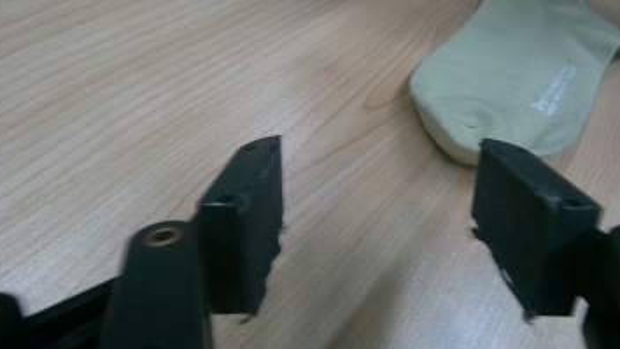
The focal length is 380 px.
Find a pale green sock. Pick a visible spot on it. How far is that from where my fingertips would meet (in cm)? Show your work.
Where the fingertips would meet: at (377, 179), depth ≈ 11.4 cm
Pale green sock: at (503, 86), depth ≈ 18.4 cm
Ahead = object depth - fingertip depth = 18.4 - 11.4 = 7.0 cm
Right of the fingertips ≈ 6.7 cm
Down from the fingertips ≈ -4.0 cm
Total distance = √(ahead² + right² + down²) = √(7.0² + 6.7² + (-4.0)²) = 10.5 cm
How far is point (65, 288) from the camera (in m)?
0.101
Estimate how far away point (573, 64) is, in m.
0.201
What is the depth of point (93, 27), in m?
0.157
